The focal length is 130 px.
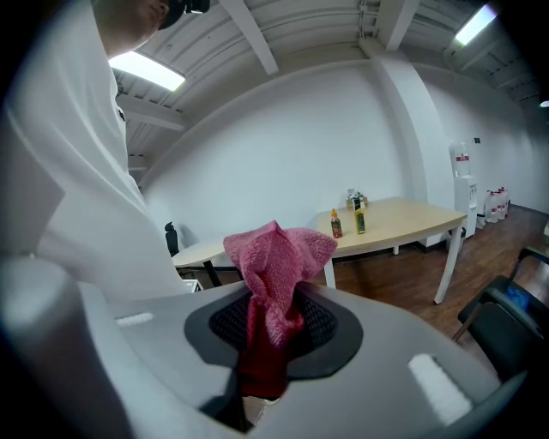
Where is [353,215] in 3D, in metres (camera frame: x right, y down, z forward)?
(0.690, -0.015, 1.059)

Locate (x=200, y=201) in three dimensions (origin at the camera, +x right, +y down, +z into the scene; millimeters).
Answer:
(-1348, -272, 2097)

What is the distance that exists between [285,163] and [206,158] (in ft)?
4.302

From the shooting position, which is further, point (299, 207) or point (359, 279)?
point (299, 207)

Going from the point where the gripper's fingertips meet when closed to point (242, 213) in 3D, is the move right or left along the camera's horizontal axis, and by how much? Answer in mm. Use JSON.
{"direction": "left", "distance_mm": 507}

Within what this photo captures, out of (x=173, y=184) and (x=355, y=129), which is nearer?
(x=355, y=129)

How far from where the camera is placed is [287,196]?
5.476 feet

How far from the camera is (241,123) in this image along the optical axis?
5.168ft

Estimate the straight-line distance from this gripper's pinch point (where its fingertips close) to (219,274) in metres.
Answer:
2.606

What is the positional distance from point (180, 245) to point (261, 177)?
2.527 m

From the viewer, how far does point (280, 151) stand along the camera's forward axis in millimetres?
1551

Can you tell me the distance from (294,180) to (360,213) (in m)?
1.065

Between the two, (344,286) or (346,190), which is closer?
(344,286)

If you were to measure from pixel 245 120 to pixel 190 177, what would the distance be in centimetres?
137.3

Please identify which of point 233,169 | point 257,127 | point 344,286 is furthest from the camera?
point 233,169

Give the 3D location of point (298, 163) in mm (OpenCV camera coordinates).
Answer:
(268, -670, 1529)

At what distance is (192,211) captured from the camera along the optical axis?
2209mm

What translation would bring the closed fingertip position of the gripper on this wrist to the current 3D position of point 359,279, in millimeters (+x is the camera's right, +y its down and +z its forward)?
(920, 635, 1092)

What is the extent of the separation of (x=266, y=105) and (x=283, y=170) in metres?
0.953

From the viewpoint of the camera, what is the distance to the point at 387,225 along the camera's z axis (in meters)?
0.660

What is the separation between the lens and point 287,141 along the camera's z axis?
4.889 ft

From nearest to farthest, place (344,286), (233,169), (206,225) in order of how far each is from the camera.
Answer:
(344,286) < (233,169) < (206,225)

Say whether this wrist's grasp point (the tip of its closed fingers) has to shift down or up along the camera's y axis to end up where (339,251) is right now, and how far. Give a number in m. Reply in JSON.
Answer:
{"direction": "down", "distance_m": 0.125}

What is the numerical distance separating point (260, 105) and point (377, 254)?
8.462ft

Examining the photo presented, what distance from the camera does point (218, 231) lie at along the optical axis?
213.2 cm

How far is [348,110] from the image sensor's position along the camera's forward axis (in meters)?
1.186

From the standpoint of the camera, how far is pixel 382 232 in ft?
1.976
